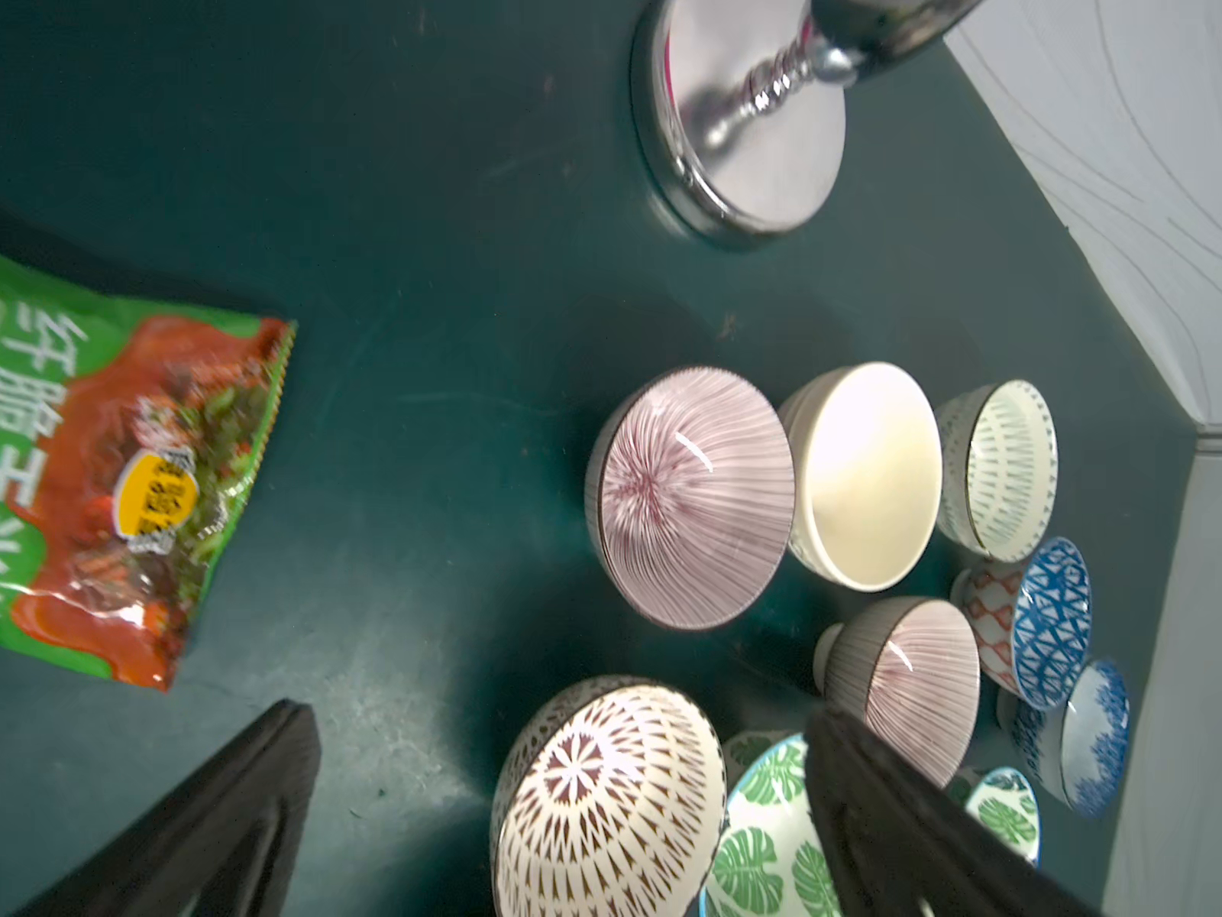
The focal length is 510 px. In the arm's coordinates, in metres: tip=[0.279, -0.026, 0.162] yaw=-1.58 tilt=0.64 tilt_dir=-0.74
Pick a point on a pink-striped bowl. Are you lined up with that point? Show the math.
Pink-striped bowl: pixel (691, 497)
Where the gripper would land if it went straight down: (413, 564)
Offset right in the image ~ 0.145 m
Offset up in the image ~ 0.022 m
Image right, in the arm's axes = (cos(yaw), sin(yaw)) = (cos(-1.58), sin(-1.58)) = (-0.009, -1.000)
Image up, in the arm's axes = (-sin(yaw), cos(yaw)) = (1.000, -0.009)
Move = offset right * image right + offset up * image up = 0.145 * (-0.009, -1.000) + 0.022 * (1.000, -0.009) = (0.021, -0.145) m
Target = tip + move = (0.279, -0.026) + (0.021, -0.145) = (0.300, -0.171) m
Length of the move = sqrt(0.021**2 + (-0.145)**2) = 0.147 m
Lined up (within 0.02 m)? 0.147 >= 0.02, so no
